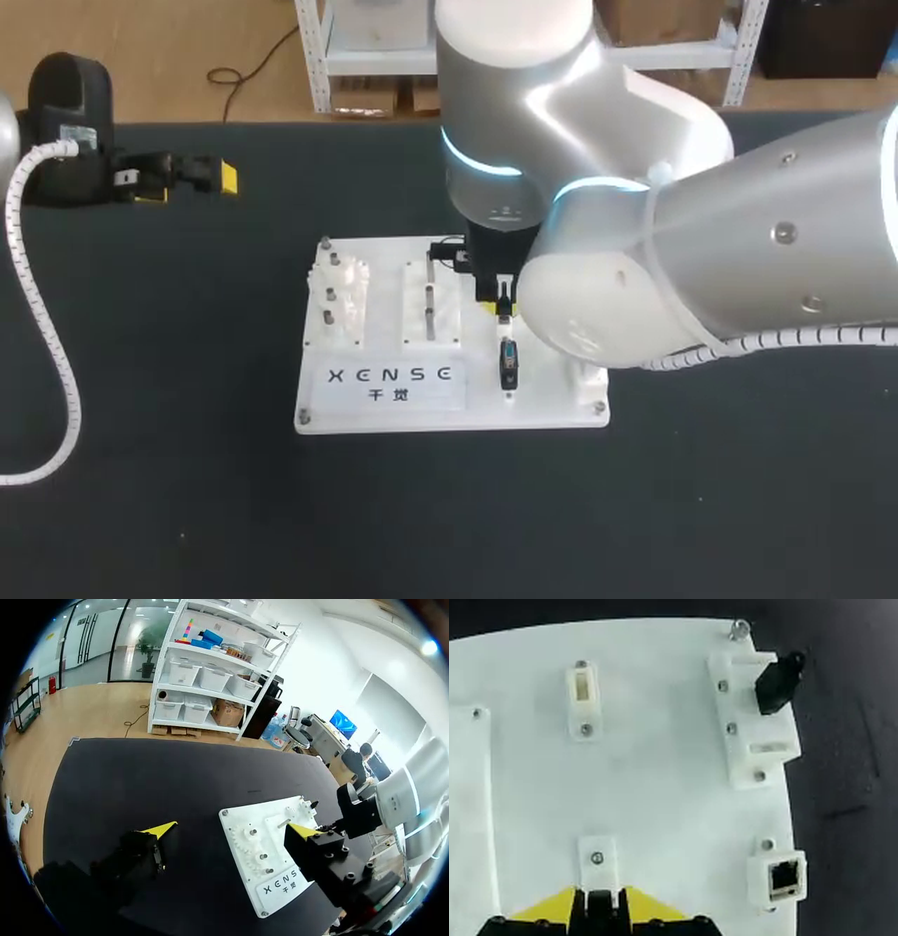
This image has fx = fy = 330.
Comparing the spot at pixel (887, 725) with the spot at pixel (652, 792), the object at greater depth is the spot at pixel (887, 725).
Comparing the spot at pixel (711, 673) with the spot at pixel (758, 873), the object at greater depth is the spot at pixel (711, 673).
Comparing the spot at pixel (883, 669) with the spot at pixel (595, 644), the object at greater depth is the spot at pixel (883, 669).
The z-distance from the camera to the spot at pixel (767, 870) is 5.0 inches.
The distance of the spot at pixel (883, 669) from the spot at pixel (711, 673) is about 6.1 inches.
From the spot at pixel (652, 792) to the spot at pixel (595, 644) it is 3.1 inches.
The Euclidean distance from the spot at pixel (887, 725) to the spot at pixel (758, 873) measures 6.0 inches.
